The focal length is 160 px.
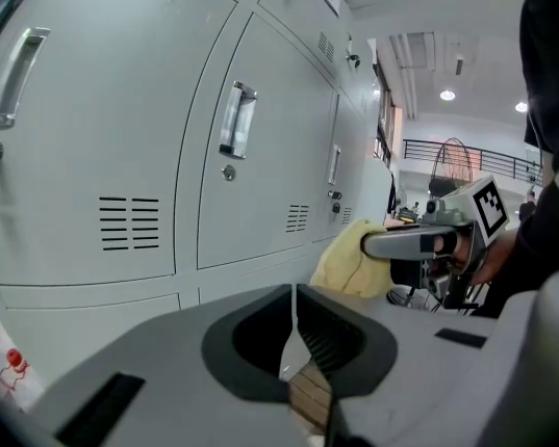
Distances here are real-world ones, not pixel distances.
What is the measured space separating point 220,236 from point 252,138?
155mm

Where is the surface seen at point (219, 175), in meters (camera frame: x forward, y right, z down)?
(0.201, -0.083, -0.065)

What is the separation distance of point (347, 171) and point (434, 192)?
1167 millimetres

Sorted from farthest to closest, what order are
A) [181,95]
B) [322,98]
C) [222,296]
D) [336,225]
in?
[336,225] > [322,98] > [222,296] > [181,95]

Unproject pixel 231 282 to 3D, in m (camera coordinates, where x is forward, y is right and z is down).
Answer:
(0.265, -0.084, 0.103)

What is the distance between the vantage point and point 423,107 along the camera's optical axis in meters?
3.091

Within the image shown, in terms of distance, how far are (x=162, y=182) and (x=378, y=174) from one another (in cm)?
73.2

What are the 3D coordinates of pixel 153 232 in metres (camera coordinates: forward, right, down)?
(0.163, -0.150, 0.013)

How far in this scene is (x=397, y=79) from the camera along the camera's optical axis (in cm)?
274.5

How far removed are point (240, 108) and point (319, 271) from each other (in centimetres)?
24.0

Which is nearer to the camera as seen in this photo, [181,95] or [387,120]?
[181,95]

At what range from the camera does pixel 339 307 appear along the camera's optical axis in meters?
0.077

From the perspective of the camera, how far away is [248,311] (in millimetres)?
75

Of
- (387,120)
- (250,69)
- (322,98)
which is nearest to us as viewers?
(250,69)

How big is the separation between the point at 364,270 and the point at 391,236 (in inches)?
1.90

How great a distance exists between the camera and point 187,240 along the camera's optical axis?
0.196m

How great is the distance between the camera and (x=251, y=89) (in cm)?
18.6

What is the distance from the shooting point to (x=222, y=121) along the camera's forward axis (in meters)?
0.178

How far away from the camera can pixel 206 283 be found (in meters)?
0.231

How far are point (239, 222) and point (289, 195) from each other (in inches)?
4.64

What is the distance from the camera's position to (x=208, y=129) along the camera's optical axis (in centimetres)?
17.1

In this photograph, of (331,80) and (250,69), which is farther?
(331,80)

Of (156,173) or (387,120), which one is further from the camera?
(387,120)
